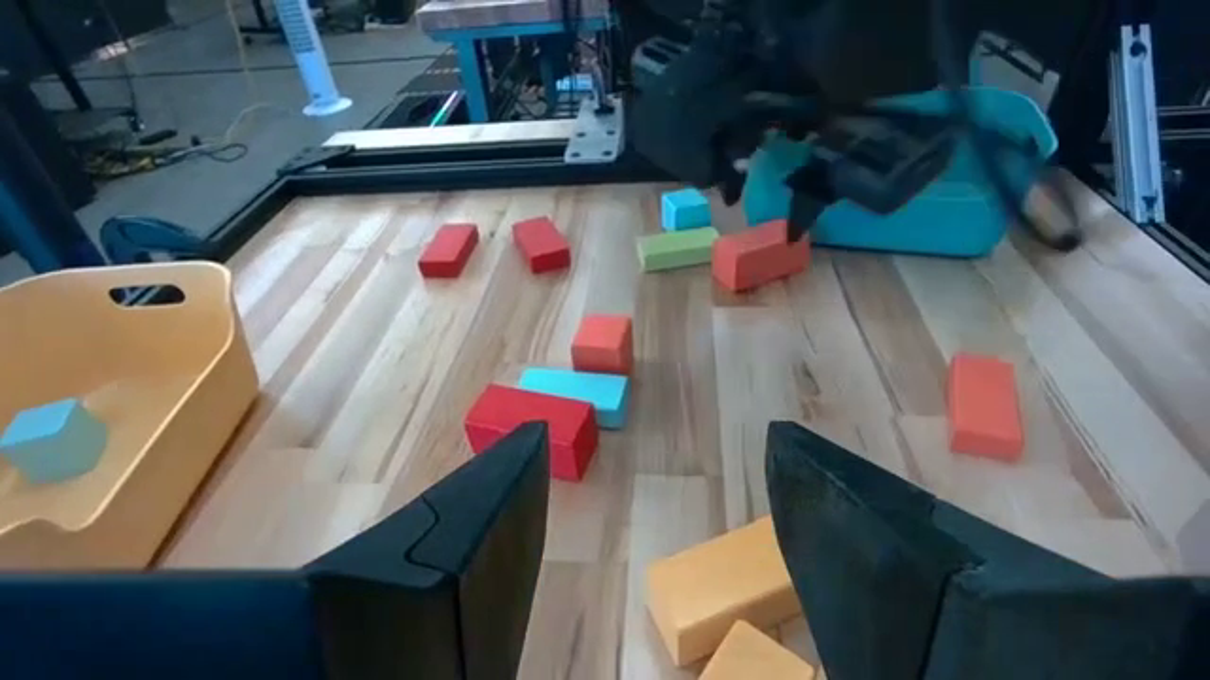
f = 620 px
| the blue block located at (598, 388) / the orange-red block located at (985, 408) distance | 196 millimetres |
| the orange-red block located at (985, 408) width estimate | 33 millimetres |
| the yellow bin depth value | 388 millimetres |
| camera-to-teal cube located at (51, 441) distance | 322 millimetres |
